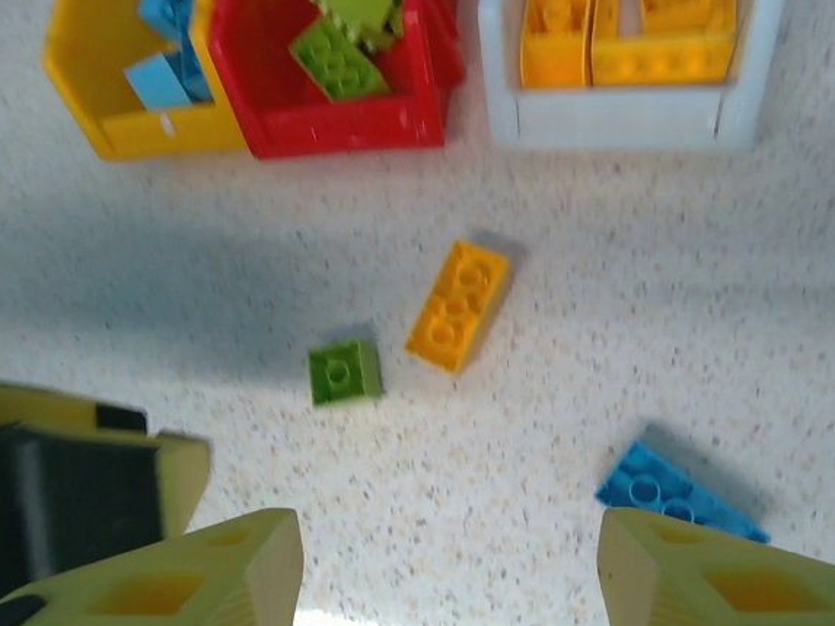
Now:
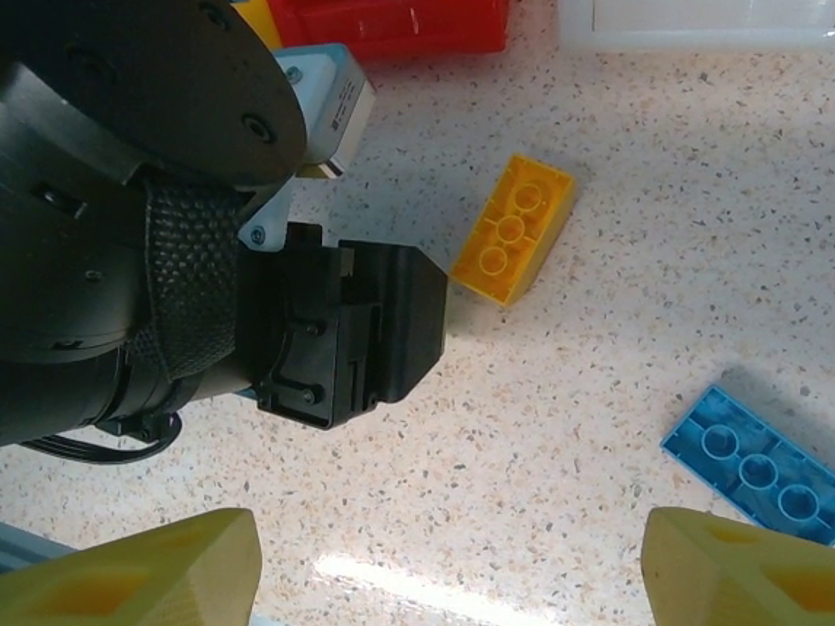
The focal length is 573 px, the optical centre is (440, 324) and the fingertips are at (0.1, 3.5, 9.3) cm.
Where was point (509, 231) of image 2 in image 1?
[455, 307]
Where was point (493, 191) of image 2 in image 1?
[440, 269]
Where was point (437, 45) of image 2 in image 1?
[386, 142]
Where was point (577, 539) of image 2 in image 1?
[529, 584]
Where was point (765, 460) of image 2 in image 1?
[683, 505]
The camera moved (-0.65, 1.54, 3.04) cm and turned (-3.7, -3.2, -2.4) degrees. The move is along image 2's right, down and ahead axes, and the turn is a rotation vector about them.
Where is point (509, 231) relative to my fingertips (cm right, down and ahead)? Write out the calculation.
Match in image 1: (455, 307)
Lens distortion: small
With the camera's turn undone = (455, 307) rotated by (3.7, 3.2, 2.4) degrees = (489, 271)
Parallax in y = 271 − 231 = 40 px
Pixels from centre = 271 − 324 = -53 px
Depth = (focal length × move down − pixels from centre × move ahead) / parallax = (573 × 1.54 − (-53) × 3.04) / 40 = (882.42 − (-161.12)) / 40 = 1043.54 / 40 = 26.1 cm
Right of the camera = (x − centre x) × depth / focal length = (509 − 440) × 26.1 / 573 = 3.1 cm
Down from the camera = (y − centre y) × depth / focal length = (231 − 324) × 26.1 / 573 = -4.2 cm
From the fingertips = (right, down, depth) − fingertips = (3.1, -4.2, 26.1) − (0.1, 3.5, 9.3) = (3.0, -7.7, 16.8) cm
If I closed now, would that point be between the fingertips? no
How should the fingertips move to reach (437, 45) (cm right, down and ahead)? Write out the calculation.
Match in image 1: (386, 142)
Lens distortion: small
With the camera's turn undone = (386, 142) rotated by (3.7, 3.2, 2.4) degrees = (426, 100)
Parallax in y = 100 − 45 = 55 px
Pixels from centre = 100 − 324 = -224 px
Depth = (focal length × move down − pixels from centre × move ahead) / parallax = (573 × 1.54 − (-224) × 3.04) / 55 = (882.42 − (-680.96)) / 55 = 1563.38 / 55 = 28.4 cm
Right of the camera ≈ -0.1 cm
Down from the camera ≈ -14.0 cm
From the fingertips = (right, down, depth) − fingertips = (-0.1, -14.0, 28.4) − (0.1, 3.5, 9.3) = (-0.2, -17.5, 19.1) cm
If I closed now, would that point be between the fingertips? no
